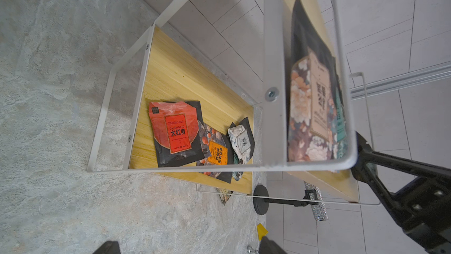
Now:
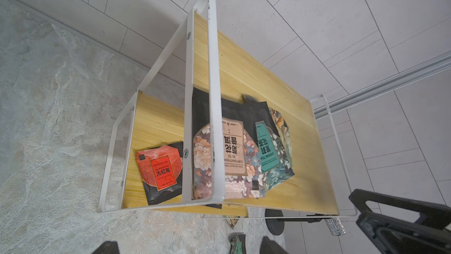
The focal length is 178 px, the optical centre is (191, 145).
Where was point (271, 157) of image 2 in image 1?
[341, 126]
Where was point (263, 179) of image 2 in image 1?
[336, 151]
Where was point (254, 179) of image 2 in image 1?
[332, 149]
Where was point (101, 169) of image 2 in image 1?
[94, 122]
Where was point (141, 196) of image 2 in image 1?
[152, 158]
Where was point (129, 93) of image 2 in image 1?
[131, 35]
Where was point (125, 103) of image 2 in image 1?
[127, 46]
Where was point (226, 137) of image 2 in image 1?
[318, 83]
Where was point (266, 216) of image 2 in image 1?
[255, 195]
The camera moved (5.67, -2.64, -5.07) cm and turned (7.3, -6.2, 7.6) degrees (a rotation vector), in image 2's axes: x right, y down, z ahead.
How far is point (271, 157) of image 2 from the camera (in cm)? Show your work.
Match in image 1: (341, 126)
Lens distortion: small
With the camera's turn undone = (341, 126) rotated by (-7.3, 6.2, -7.6) degrees = (372, 125)
Parallax in x = 372 − 271 = 101 px
Pixels from centre = 372 − 191 = 181 px
Depth = (focal length × move right − pixels from centre × move ahead) ÷ parallax = (178 × 5.67 − 181 × (-5.07)) ÷ 101 = (1009.26 − (-917.67)) ÷ 101 = 1926.93 ÷ 101 = 19.1 cm
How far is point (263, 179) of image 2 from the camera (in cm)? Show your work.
Match in image 1: (336, 151)
Lens distortion: small
With the camera's turn undone = (336, 151) rotated by (-7.3, 6.2, -7.6) degrees = (373, 153)
Parallax in x = 373 − 263 = 110 px
Pixels from centre = 373 − 191 = 182 px
Depth = (focal length × move right − pixels from centre × move ahead) ÷ parallax = (178 × 5.67 − 182 × (-5.07)) ÷ 110 = (1009.26 − (-922.74)) ÷ 110 = 1932 ÷ 110 = 17.6 cm
